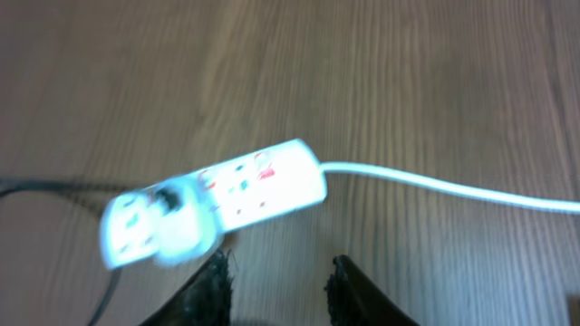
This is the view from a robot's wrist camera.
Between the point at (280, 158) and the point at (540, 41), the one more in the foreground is the point at (280, 158).
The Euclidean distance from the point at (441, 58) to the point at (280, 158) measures 0.222 m.
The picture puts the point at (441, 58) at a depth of 0.333 m.
